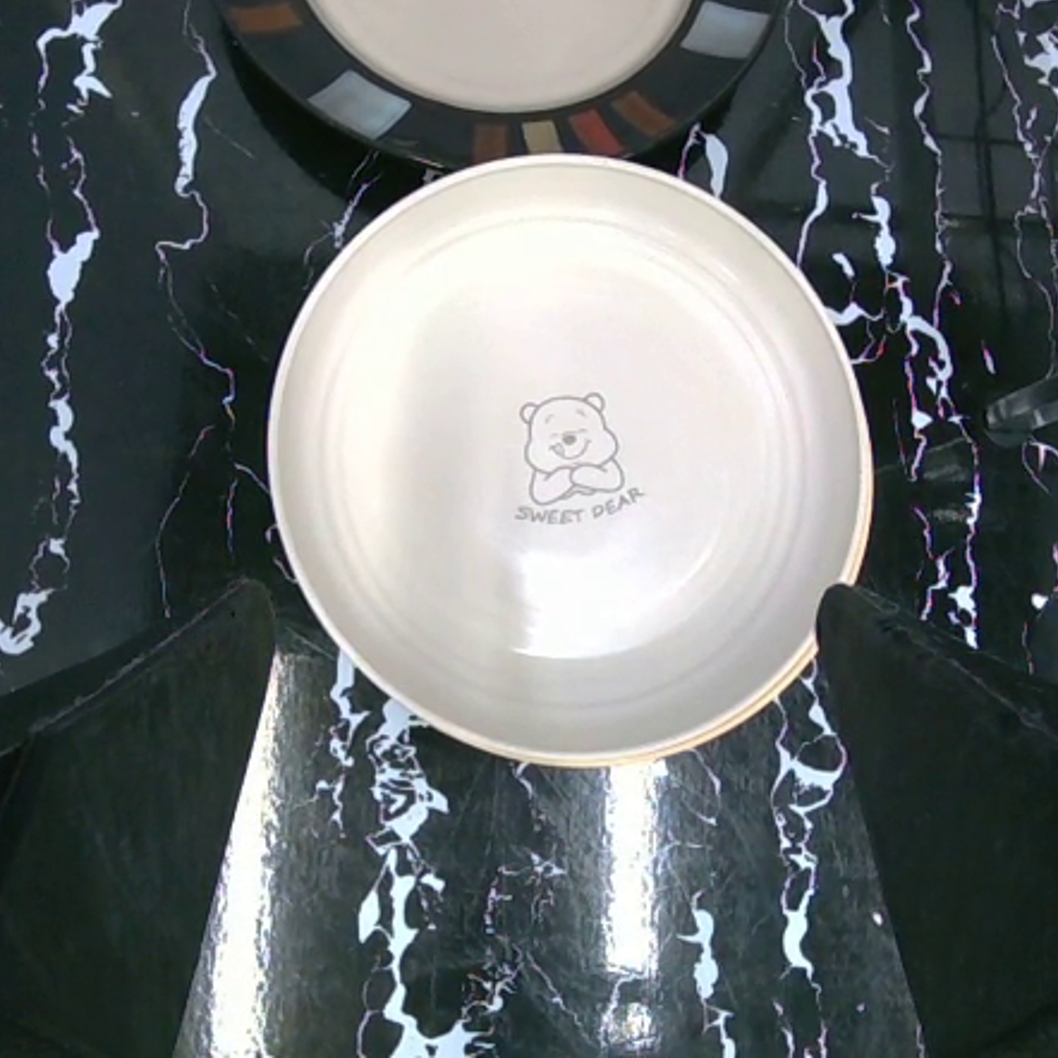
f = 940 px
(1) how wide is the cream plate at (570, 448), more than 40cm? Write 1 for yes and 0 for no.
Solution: 0
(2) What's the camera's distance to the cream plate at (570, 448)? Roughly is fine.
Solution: 32cm.
